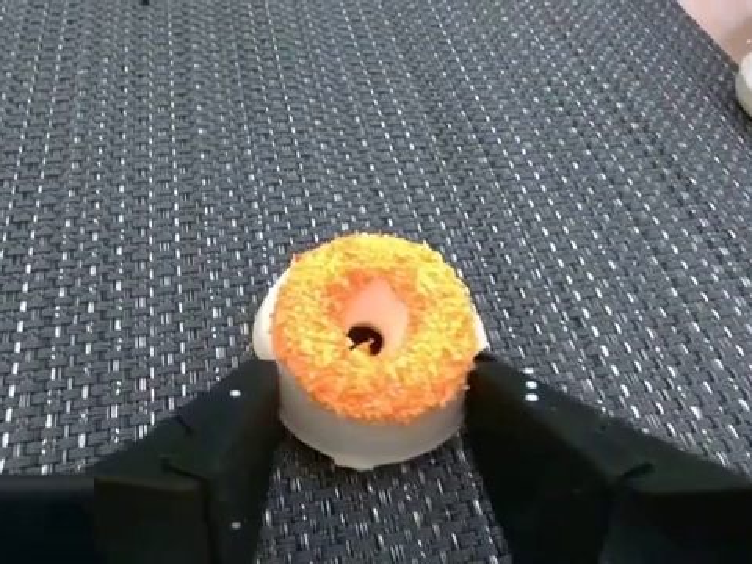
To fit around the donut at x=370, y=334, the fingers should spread 0.04 metres.
